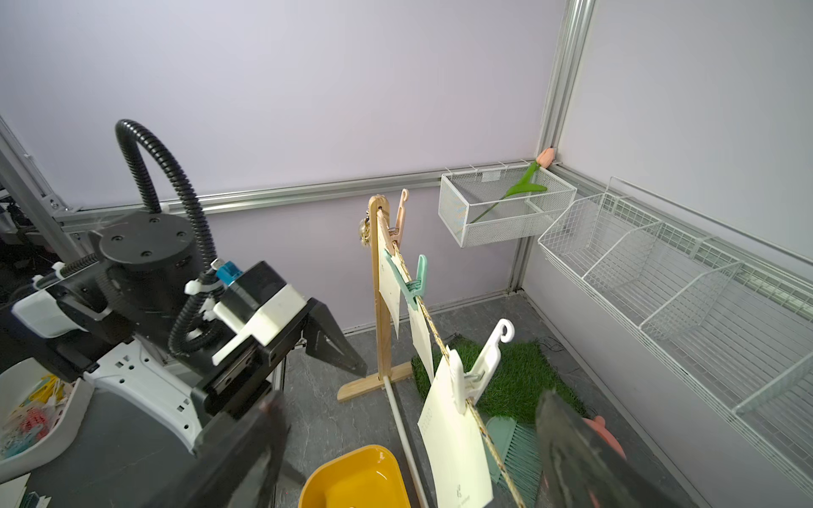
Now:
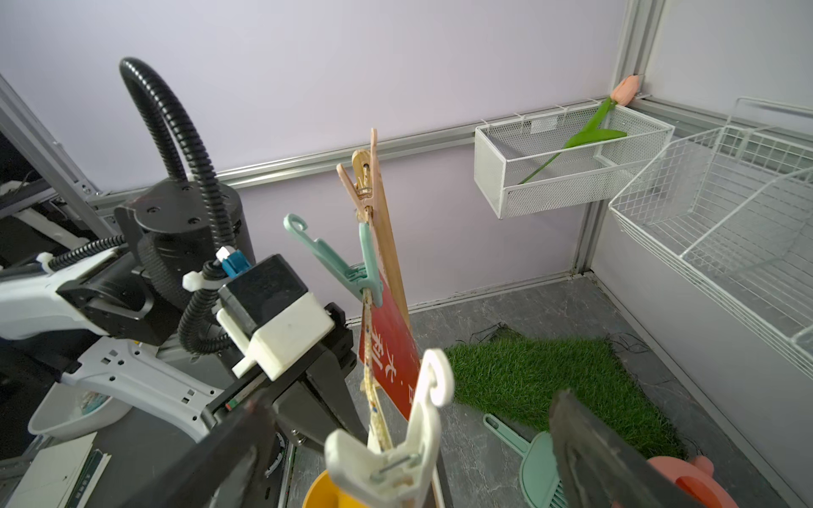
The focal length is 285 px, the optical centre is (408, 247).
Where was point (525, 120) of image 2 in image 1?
[478, 171]
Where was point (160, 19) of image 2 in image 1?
[175, 58]
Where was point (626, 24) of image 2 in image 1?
[546, 112]
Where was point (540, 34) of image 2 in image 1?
[489, 111]
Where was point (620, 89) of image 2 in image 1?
[542, 157]
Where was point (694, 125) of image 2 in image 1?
[588, 188]
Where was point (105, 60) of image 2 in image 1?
[107, 85]
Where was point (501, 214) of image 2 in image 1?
[463, 244]
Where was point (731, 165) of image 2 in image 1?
[609, 218]
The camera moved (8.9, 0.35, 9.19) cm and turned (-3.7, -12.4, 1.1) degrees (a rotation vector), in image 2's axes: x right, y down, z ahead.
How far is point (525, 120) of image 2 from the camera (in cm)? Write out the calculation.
In image 1: (478, 171)
Lens distortion: small, but non-square pixels can throw off triangulation
Depth ≈ 52.5 cm
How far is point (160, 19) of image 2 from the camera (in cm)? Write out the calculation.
In image 1: (175, 58)
Lens distortion: small, but non-square pixels can throw off triangulation
Depth ≈ 41.7 cm
